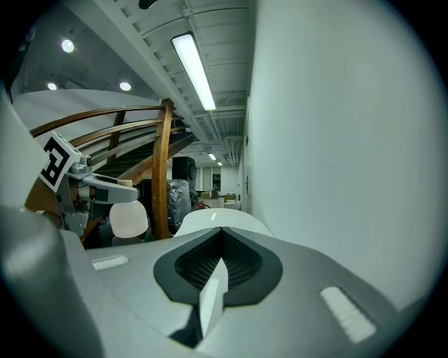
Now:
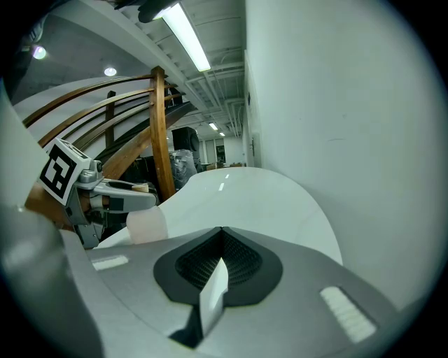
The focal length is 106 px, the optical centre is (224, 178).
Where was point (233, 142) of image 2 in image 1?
[229, 173]
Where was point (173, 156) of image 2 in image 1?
[170, 185]
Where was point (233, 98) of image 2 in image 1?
[233, 135]
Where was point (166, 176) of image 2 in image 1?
[161, 207]
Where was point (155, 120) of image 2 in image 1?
[158, 151]
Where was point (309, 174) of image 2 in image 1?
[285, 240]
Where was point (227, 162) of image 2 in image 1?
[221, 191]
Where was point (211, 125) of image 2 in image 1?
[210, 155]
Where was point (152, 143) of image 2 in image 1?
[152, 172]
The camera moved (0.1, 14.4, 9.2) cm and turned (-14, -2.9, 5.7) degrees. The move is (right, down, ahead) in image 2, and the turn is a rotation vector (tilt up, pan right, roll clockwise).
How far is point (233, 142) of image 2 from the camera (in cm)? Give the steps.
Same point in image 1: (229, 173)
Lens distortion: small
With the camera's turn undone = (229, 173) rotated by (14, 2.9, -5.7) degrees = (233, 145)
Parallax in y = 145 - 142 = 3 px, too small to triangulate
Estimated depth ≈ 367.9 cm
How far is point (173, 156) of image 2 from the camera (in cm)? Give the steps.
Same point in image 1: (170, 185)
Lens distortion: small
With the camera's turn undone = (170, 185) rotated by (14, 2.9, -5.7) degrees = (176, 164)
Parallax in y = 164 - 156 = 8 px, too small to triangulate
Estimated depth ≈ 153.8 cm
